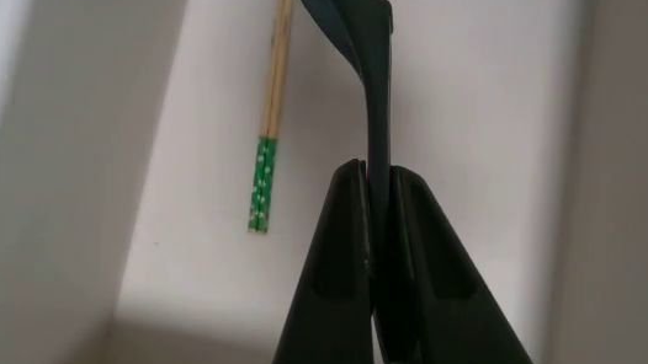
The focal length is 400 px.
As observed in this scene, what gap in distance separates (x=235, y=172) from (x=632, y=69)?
283 mm

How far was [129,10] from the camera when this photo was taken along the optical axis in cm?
26.5

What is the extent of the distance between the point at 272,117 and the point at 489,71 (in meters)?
0.18

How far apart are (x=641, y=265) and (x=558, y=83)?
17.1cm

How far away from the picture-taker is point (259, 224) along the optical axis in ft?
1.02

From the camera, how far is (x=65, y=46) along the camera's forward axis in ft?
0.71

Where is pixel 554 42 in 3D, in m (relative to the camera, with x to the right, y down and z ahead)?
(0.195, -0.118, 0.329)

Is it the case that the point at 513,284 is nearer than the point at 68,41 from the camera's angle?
No

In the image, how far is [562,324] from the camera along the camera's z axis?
273mm

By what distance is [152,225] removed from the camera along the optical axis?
318mm

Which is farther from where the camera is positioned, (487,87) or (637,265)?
(487,87)

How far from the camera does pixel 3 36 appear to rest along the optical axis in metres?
0.18

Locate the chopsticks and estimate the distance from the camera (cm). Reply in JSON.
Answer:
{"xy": [271, 113], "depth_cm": 32.1}

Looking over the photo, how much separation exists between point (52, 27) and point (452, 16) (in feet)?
0.92

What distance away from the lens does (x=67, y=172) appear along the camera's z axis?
0.24m

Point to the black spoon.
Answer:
(352, 28)

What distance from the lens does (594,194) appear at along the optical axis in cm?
26.3

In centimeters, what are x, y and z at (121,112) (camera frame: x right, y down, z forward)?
(-13.4, -4.6, 27.6)
